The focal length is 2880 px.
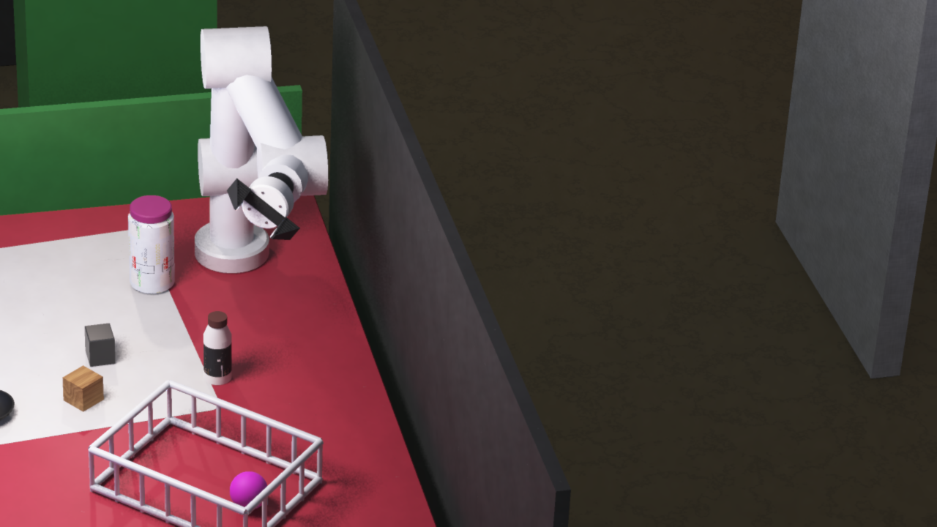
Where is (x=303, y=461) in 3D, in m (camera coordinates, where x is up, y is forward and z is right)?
(-0.291, 4.232, -0.243)

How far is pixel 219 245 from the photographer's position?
15.687ft

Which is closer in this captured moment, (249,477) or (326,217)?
(249,477)

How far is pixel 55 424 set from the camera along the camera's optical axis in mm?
4406

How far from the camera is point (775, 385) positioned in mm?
6019

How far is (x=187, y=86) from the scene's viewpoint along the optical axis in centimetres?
605.3

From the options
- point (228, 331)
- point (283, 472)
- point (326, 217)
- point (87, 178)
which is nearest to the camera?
point (283, 472)

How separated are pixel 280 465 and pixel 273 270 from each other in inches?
21.47

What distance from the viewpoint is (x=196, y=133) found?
16.655 ft

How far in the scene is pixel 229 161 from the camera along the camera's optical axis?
4.673 metres

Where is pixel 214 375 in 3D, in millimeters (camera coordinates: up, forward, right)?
(-175, 4502, -397)

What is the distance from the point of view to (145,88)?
6.032m

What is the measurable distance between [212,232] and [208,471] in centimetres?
58.4

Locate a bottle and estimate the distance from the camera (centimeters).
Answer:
[217,350], 447.6 centimeters

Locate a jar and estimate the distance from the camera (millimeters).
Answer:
(151,244), 4657 millimeters

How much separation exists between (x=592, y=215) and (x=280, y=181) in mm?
2172

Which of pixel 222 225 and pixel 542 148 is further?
pixel 542 148

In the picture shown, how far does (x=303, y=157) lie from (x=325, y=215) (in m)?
1.962

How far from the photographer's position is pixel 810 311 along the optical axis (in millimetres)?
6257
